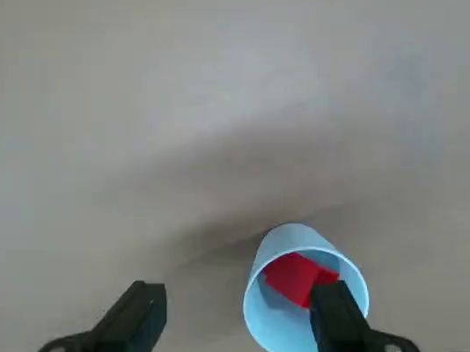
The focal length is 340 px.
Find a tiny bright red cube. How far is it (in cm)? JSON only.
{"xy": [296, 277], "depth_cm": 23.4}
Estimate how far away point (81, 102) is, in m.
0.259
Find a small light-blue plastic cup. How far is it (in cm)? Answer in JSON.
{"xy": [282, 334], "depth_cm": 23.0}
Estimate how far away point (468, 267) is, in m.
0.296
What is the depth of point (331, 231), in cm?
28.5
